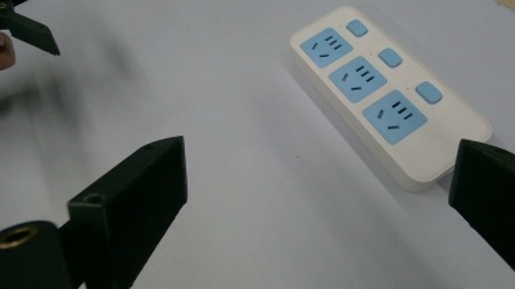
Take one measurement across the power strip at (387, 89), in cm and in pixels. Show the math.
Physical size ≈ 7.2 cm
Opposite edges: (348, 124), (418, 63)
Apparent size = √((418 - 348)² + (124 - 63)²) = 93 px
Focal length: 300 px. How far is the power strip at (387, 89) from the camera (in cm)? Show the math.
Distance = focal length · physical size / apparent size = 300 · 7.2 / 93 = 23.2 cm
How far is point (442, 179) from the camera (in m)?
0.22
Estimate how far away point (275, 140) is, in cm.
25.3
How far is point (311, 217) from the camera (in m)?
0.22
